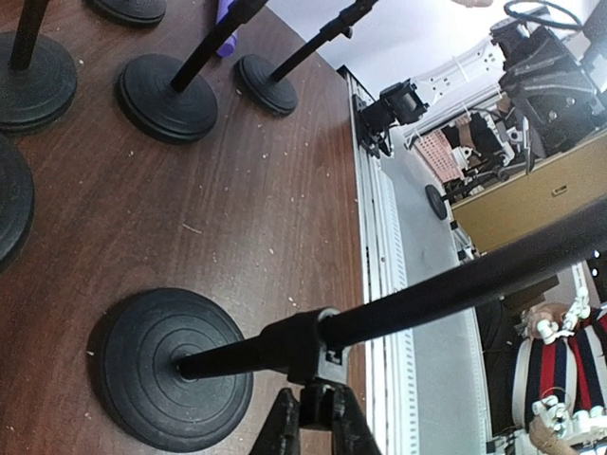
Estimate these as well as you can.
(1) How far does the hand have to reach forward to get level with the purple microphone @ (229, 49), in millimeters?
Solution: 374 millimeters
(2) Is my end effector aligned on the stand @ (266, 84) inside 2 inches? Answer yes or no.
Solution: No
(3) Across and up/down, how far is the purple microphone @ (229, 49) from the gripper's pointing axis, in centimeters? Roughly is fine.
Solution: Left by 12 centimeters; up by 16 centimeters
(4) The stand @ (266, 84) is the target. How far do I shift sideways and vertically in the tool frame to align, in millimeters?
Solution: Left by 67 millimeters; up by 112 millimeters
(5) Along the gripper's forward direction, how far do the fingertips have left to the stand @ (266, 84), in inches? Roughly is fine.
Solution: 15 inches
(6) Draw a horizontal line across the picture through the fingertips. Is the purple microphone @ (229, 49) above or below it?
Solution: Above
